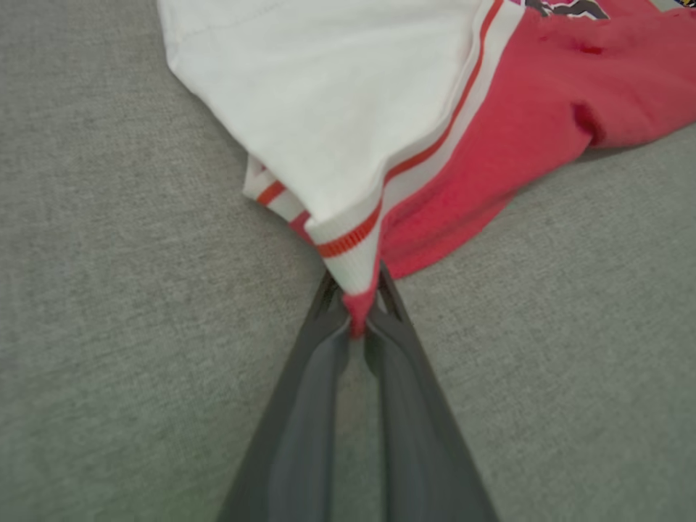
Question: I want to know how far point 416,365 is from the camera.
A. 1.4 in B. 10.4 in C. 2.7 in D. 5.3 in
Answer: C

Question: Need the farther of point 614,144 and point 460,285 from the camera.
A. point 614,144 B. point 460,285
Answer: A

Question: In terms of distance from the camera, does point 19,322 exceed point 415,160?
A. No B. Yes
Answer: A

